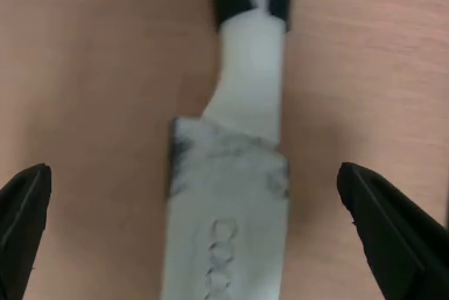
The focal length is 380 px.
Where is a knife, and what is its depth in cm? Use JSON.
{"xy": [229, 194], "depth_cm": 16.0}
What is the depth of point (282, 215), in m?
0.160
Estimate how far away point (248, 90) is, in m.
0.165
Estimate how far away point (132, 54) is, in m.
0.180
